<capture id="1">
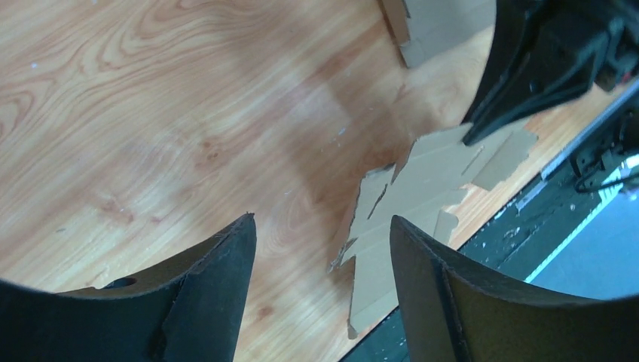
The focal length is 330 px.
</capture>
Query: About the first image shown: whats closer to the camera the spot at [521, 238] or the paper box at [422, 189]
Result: the paper box at [422, 189]
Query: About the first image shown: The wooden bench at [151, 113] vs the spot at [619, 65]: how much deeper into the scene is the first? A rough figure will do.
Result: approx. 10 centimeters
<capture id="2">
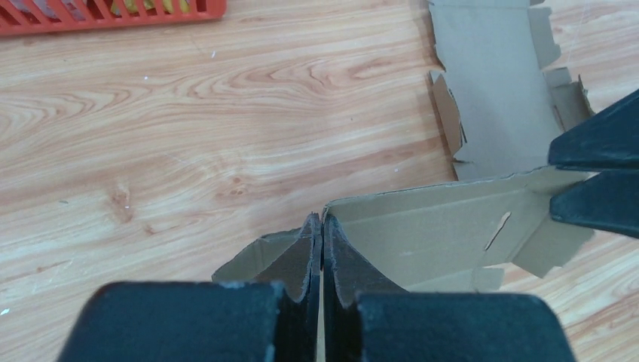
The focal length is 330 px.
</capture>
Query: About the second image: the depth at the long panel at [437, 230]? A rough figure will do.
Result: approx. 18 centimeters
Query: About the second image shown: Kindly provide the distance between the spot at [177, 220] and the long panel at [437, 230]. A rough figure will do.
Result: approx. 20 centimeters
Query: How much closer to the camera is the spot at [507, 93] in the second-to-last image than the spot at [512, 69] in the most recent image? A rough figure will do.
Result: 18 centimeters
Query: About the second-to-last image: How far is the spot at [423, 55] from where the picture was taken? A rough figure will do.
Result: approx. 33 centimeters
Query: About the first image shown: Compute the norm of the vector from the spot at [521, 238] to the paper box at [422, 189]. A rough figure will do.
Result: approx. 26 centimeters
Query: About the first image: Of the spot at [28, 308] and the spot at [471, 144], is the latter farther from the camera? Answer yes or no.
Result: yes
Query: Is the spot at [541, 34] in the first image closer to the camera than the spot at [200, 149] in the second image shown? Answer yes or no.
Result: yes
